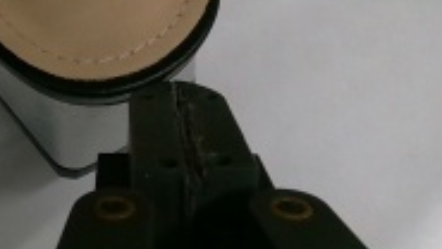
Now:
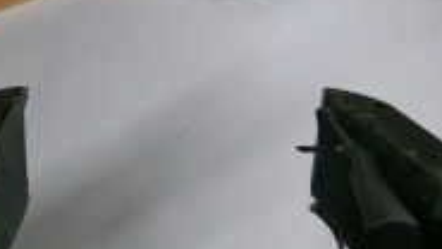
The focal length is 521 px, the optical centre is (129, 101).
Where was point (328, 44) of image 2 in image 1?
hidden
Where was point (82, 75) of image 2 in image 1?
out of view
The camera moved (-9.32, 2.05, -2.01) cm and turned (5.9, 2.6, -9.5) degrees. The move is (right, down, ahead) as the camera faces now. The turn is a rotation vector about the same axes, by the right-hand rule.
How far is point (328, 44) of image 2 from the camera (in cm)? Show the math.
Same point in image 1: hidden, so can't triangulate
Estimated depth ~ 20.0 cm
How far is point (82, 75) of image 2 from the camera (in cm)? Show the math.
Same point in image 1: out of view, so can't triangulate
Estimated depth ~ 17.0 cm
